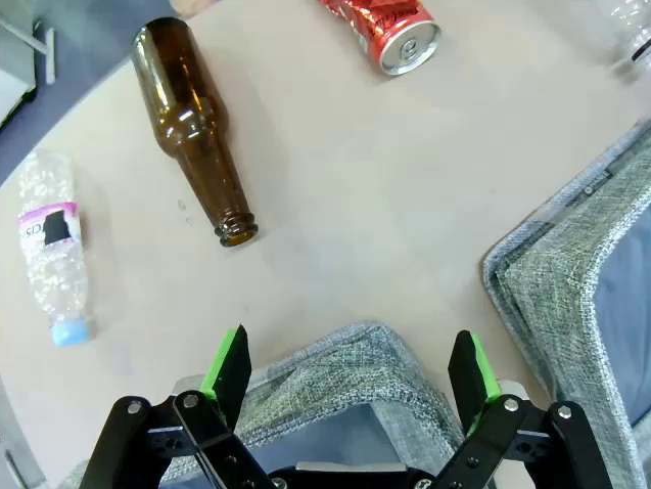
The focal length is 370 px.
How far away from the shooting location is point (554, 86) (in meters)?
0.227

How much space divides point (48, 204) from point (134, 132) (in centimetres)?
9.4

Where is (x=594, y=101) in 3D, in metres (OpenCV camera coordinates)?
(0.210, -0.112, 0.221)

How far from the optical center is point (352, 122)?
0.247 m

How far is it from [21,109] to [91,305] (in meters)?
1.760

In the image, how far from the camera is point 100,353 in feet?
0.859

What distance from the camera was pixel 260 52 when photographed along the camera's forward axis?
0.264 meters

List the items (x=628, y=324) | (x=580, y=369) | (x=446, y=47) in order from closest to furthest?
(x=580, y=369) → (x=628, y=324) → (x=446, y=47)

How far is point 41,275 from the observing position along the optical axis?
232 mm

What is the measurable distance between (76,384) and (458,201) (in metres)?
0.348

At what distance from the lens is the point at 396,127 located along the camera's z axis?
24.2 centimetres

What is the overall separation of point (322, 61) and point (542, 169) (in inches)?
6.95

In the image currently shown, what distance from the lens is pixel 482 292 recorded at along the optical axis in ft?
0.734

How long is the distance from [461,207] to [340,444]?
0.174 metres

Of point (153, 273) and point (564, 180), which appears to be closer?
point (564, 180)

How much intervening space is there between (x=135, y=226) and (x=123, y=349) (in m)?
0.099

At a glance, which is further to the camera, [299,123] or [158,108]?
[299,123]

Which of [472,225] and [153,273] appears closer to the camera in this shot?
[472,225]

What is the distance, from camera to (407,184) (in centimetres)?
23.7

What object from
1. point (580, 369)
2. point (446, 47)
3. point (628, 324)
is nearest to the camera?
point (580, 369)

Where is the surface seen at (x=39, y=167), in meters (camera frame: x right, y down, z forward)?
(-0.244, -0.067, 0.245)

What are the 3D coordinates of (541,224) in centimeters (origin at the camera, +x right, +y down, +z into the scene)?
(14.4, -1.4, 22.0)

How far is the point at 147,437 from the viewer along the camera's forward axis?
87 millimetres
